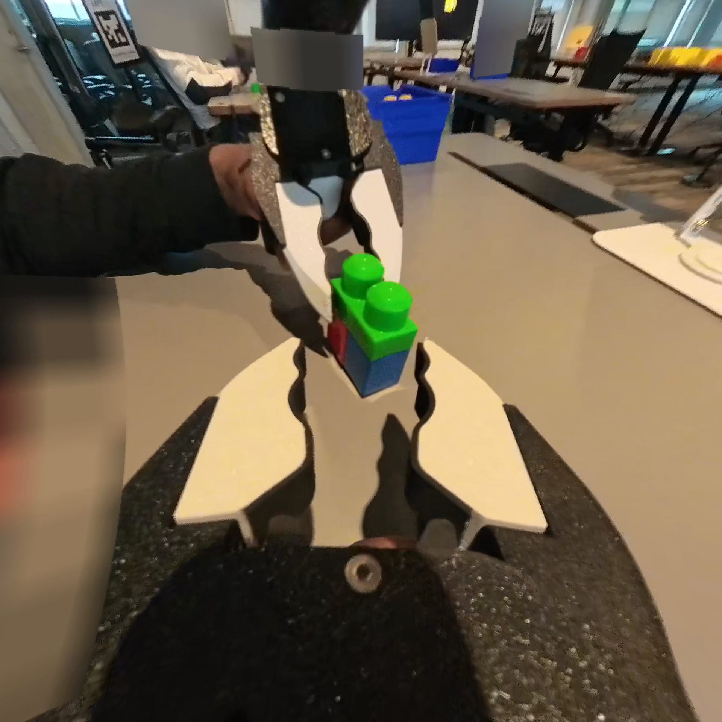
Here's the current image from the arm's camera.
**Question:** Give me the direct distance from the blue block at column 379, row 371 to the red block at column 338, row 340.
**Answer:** Looks like 4.5 centimetres.

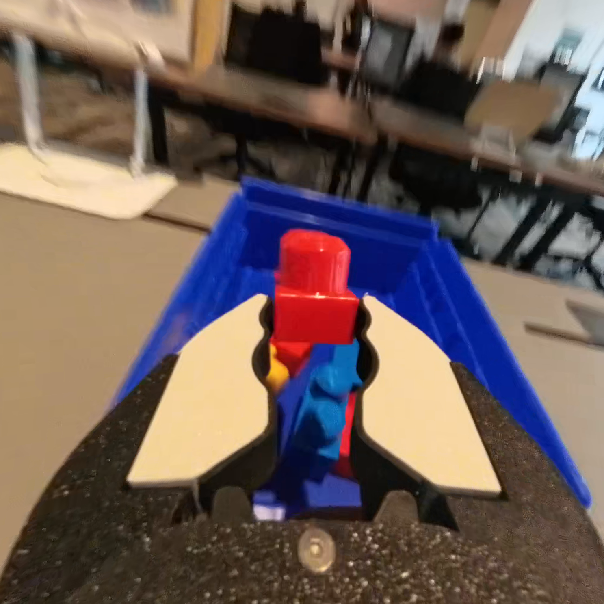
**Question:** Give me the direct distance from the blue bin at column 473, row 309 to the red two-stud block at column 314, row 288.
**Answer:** Looks like 18.9 centimetres.

